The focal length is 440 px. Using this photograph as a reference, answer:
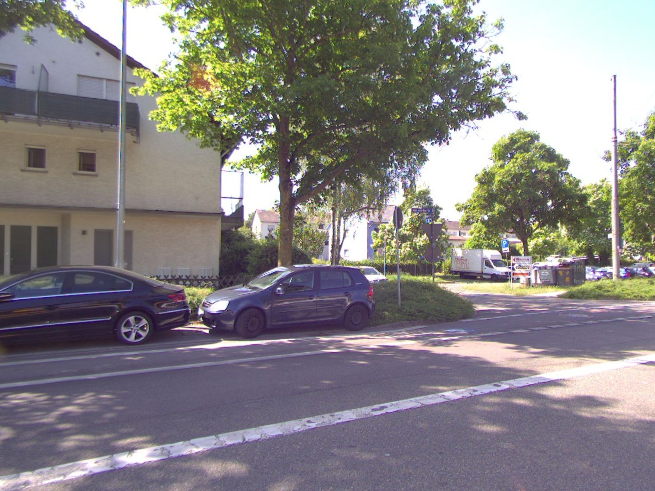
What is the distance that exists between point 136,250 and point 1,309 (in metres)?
10.4

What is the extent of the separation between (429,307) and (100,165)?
13.3 m

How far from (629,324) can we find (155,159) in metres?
16.6

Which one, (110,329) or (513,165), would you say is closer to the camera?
(110,329)

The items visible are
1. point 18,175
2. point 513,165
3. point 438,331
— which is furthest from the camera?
point 513,165

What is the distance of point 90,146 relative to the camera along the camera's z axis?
1713 cm

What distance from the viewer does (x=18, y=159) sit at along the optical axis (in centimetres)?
1635

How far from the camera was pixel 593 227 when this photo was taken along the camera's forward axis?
66.4 m

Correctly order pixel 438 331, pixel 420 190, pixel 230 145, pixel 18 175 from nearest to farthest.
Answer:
1. pixel 438 331
2. pixel 230 145
3. pixel 18 175
4. pixel 420 190

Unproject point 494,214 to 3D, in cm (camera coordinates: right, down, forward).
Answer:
(1032, -181, 2702)

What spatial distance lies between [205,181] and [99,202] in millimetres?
3930

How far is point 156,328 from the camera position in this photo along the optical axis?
9.40 m

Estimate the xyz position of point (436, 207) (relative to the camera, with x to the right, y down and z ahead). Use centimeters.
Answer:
(1116, -374, 4486)

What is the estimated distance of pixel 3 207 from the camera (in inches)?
637

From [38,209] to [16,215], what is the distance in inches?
26.0

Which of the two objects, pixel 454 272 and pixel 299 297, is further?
pixel 454 272

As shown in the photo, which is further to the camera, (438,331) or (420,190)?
(420,190)

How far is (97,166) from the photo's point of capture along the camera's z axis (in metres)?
17.2

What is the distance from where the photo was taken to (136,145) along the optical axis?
17.7 m

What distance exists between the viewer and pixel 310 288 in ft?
32.9

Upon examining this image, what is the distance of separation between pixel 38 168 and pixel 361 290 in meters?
13.2

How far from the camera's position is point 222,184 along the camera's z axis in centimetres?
1990

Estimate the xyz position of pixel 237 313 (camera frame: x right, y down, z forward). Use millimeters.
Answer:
(-1862, 1375, 9306)
